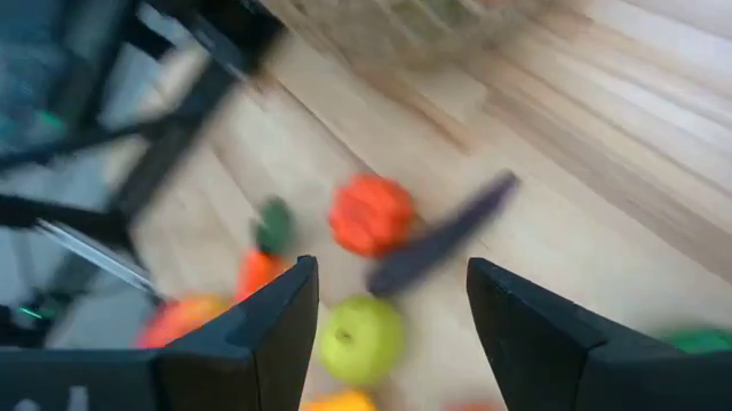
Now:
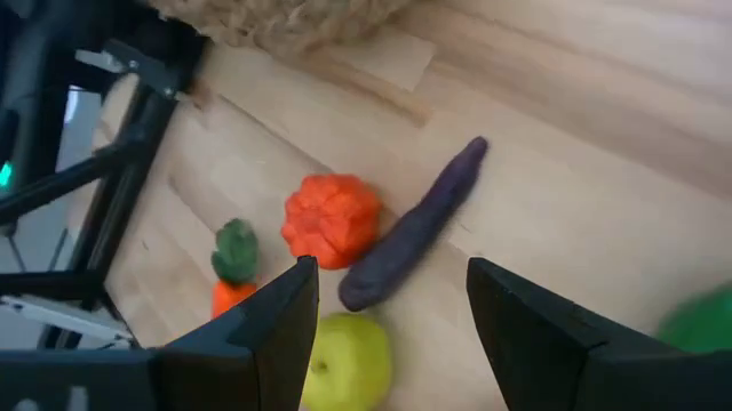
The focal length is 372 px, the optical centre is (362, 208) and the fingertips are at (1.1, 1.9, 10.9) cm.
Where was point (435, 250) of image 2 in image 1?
[453, 257]
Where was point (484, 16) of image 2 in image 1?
[535, 75]
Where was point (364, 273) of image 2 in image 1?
[389, 265]
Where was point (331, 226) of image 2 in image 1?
[371, 219]
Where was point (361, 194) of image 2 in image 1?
[400, 198]
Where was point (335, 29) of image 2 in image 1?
[413, 59]
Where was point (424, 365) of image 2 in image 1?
[431, 353]
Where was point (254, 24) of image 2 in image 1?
[350, 41]
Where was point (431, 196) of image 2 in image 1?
[459, 212]
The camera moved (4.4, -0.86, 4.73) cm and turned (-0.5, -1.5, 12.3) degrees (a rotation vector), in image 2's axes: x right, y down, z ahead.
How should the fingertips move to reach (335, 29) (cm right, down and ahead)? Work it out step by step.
Same point in image 1: (413, 59)
Lens distortion: small
With the camera's turn undone = (413, 59) rotated by (0.5, 1.5, -12.3) degrees = (390, 46)
Shift in x = 390 − 335 = 55 px
Pixels from centre = 390 − 362 = 28 px
Depth = (focal length × move right − pixels from centre × move ahead) ÷ shift = (372 × 4.4 − 28 × 4.73) ÷ 55 = (1636.8 − 132.44) ÷ 55 = 1504.36 ÷ 55 = 27.4 cm
Right of the camera ≈ -2.0 cm
Down from the camera ≈ -13.4 cm
From the fingertips = (right, down, depth) − fingertips = (-2.0, -13.4, 27.4) − (1.1, 1.9, 10.9) = (-3.1, -15.3, 16.5) cm
Between the fingers? no
